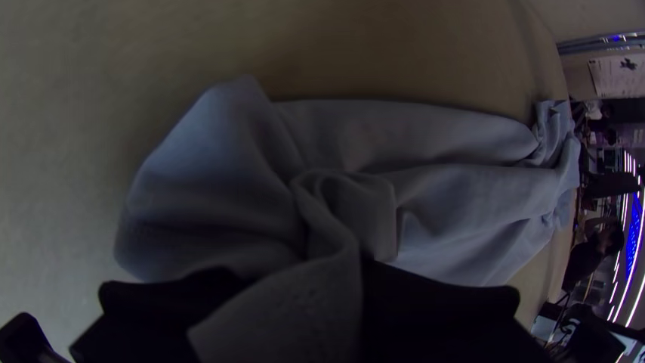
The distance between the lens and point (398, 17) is 14.9 cm.
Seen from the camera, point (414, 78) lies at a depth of 15.2 cm.
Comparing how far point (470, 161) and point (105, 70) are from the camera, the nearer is point (105, 70).
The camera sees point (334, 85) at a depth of 12.6 cm.
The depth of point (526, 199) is 16.7 cm.
